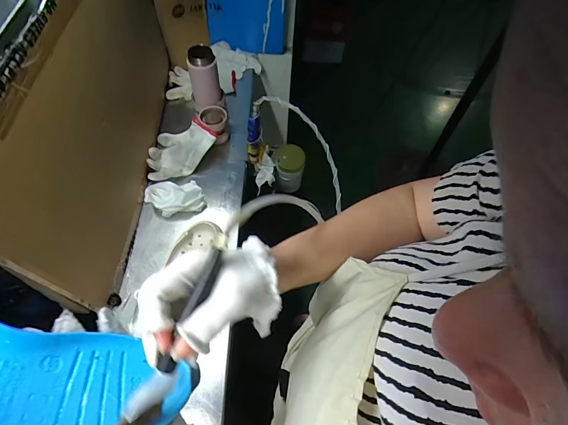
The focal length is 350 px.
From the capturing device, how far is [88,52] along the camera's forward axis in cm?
54.9

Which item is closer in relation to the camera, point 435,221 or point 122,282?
point 435,221

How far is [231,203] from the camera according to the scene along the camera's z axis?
0.79 meters

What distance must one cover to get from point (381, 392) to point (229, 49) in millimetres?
1008

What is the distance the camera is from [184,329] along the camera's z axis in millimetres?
254

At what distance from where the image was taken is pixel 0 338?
25.3 centimetres

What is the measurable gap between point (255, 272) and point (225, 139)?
0.65m

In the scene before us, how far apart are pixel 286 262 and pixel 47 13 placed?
17.90 inches

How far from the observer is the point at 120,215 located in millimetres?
695

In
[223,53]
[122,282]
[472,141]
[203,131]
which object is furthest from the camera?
[472,141]

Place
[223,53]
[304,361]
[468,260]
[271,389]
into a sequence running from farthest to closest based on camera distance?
[271,389], [223,53], [304,361], [468,260]

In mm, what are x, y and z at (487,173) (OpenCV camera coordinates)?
(166, -32, 288)

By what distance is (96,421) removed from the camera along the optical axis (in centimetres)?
25.8

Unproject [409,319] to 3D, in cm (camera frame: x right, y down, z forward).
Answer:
(7.9, 6.7, 22.2)

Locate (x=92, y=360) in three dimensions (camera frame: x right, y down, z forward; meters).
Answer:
(-0.158, 0.122, 0.291)

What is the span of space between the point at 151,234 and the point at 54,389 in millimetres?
502

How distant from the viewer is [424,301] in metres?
0.22

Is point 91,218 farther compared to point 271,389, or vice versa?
point 271,389

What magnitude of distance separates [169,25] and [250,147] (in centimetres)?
38.5

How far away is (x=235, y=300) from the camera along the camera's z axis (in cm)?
26.1

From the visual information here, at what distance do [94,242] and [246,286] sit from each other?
47.8cm

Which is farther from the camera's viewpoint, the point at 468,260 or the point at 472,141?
the point at 472,141

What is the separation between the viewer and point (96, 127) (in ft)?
1.96
